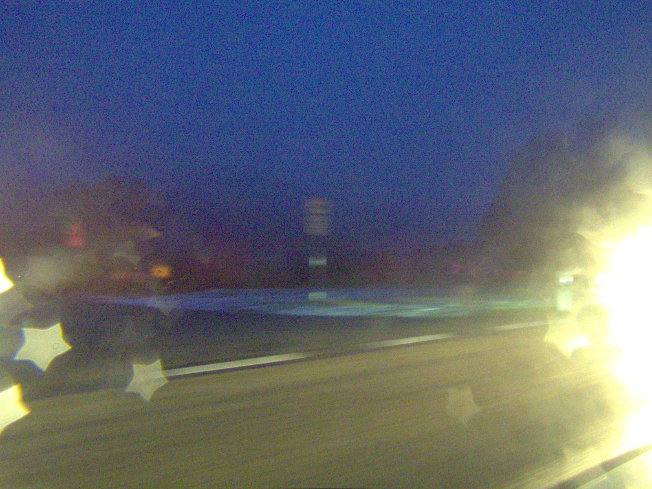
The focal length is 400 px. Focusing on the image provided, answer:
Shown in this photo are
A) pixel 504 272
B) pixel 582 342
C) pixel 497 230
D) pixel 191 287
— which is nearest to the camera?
pixel 582 342

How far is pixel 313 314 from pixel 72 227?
1791 cm

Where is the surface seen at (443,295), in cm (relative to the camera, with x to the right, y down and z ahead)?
(406, 170, 1382)

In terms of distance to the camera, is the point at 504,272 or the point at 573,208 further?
the point at 573,208

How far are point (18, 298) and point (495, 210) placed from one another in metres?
57.9

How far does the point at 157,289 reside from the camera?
19.5 meters

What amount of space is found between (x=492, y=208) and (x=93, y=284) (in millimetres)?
54308

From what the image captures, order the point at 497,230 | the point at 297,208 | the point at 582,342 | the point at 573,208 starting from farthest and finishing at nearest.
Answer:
the point at 497,230, the point at 573,208, the point at 297,208, the point at 582,342

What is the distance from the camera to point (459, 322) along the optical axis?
7.82 metres

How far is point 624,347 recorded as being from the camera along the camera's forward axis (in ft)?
20.0

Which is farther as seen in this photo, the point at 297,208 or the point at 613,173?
the point at 613,173

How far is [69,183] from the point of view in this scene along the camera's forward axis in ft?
71.1

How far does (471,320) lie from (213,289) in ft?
45.5

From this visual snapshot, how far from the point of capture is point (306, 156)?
468 inches

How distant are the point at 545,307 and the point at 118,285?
1881 cm

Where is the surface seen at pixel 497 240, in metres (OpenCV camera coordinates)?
(25.00, -0.59, 58.35)

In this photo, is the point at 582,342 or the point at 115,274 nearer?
the point at 582,342

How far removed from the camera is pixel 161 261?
66.5ft

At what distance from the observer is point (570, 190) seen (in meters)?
32.3

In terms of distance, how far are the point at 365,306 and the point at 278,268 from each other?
12.0 m

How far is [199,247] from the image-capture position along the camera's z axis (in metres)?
21.7

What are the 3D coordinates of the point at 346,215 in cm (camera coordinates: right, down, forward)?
(63, -84, 1224)

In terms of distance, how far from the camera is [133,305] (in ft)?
42.9
